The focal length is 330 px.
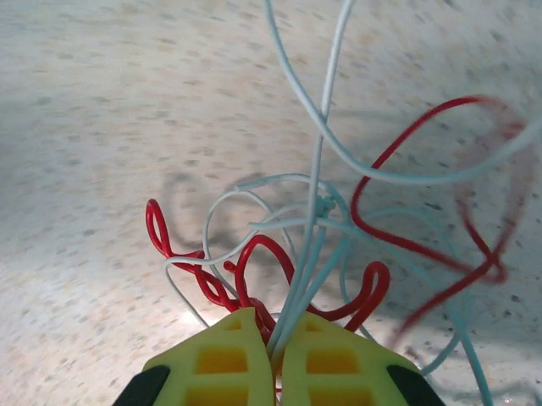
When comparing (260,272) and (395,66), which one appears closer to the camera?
(395,66)

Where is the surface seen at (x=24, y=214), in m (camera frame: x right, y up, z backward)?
(-0.139, -0.005, -0.184)

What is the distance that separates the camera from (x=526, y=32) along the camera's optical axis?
0.100 m

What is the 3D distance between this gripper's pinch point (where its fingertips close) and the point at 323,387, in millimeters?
36

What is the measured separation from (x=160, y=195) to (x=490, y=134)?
0.427ft

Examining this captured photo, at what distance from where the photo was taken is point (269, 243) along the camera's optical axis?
0.125 meters

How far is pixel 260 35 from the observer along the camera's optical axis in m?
0.130

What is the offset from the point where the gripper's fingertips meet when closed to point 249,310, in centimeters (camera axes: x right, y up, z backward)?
(-0.8, 0.6, 0.3)

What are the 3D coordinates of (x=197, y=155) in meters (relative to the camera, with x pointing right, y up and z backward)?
(-0.032, 0.022, -0.143)

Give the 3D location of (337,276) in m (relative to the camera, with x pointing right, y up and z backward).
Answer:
(0.024, -0.026, -0.124)

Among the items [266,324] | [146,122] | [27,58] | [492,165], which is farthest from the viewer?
[27,58]

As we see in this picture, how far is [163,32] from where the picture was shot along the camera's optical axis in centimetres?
14.6

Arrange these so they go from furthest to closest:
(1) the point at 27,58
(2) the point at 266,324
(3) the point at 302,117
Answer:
1. (1) the point at 27,58
2. (3) the point at 302,117
3. (2) the point at 266,324

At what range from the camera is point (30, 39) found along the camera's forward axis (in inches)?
6.91

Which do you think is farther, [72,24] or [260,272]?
[72,24]

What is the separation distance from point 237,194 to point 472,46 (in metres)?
0.096

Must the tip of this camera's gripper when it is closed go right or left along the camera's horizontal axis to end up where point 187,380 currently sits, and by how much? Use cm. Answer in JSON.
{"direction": "left", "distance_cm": 1.7}

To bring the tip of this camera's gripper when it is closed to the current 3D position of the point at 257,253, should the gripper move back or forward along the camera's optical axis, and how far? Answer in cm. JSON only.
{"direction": "forward", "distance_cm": 4.2}

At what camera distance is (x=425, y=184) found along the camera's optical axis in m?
0.112

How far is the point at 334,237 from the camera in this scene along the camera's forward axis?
0.123 metres

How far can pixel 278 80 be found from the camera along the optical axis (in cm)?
12.8

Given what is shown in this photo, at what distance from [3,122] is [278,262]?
0.179 meters

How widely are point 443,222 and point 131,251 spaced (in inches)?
5.30

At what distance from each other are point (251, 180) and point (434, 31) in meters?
0.083

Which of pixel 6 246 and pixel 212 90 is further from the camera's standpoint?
pixel 6 246

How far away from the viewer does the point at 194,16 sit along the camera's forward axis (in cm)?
14.0

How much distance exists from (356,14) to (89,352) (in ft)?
0.656
